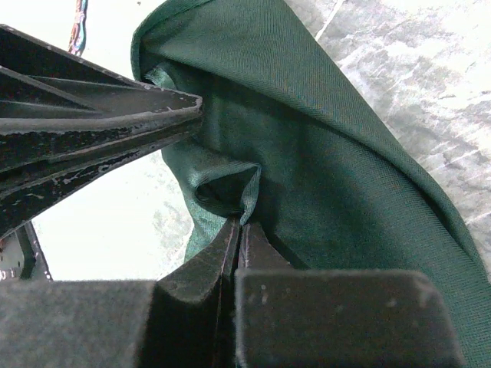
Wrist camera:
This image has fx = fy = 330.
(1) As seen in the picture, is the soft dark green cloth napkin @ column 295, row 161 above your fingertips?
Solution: Yes.
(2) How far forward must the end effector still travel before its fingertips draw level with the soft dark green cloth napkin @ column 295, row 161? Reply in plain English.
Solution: The soft dark green cloth napkin: 13 millimeters.
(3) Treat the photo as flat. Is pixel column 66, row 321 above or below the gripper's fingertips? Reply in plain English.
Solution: Pixel column 66, row 321 appears below the gripper's fingertips in the photo.
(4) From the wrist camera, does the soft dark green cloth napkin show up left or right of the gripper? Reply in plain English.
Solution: Confirmed: right.
